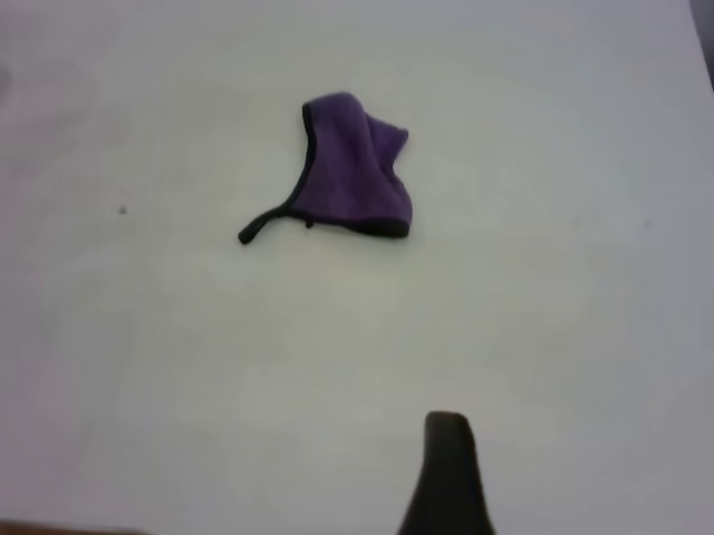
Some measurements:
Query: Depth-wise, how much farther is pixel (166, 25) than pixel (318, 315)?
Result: 15.9 centimetres
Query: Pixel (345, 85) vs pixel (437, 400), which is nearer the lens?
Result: pixel (437, 400)
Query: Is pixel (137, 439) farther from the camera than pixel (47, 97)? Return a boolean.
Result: false
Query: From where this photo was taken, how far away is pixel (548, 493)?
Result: 45.5 centimetres
